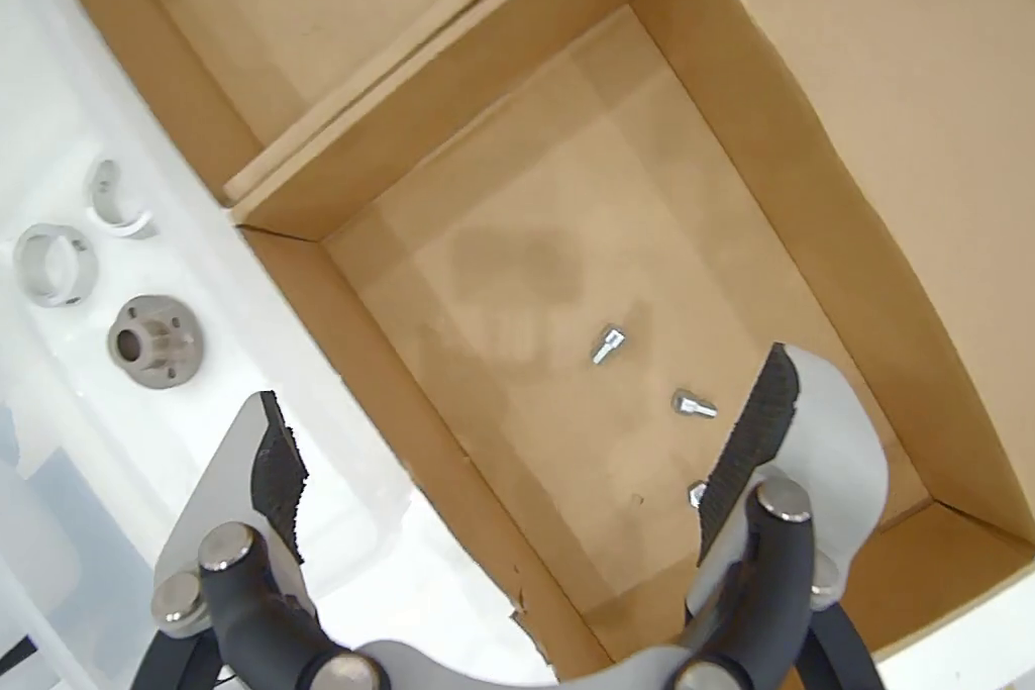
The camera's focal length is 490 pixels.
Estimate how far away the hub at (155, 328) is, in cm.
28.1
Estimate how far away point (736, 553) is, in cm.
7.8
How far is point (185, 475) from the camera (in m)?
0.299
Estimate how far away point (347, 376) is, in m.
0.211
